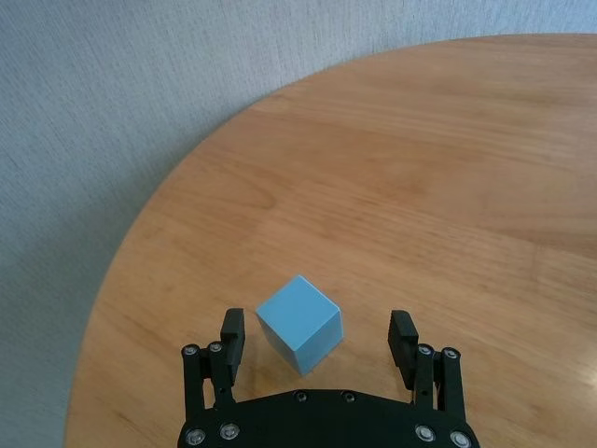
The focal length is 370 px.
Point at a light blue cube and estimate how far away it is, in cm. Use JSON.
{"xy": [301, 321], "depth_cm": 17.0}
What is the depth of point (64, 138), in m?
0.32
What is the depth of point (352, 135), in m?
0.32
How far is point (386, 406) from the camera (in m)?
0.11
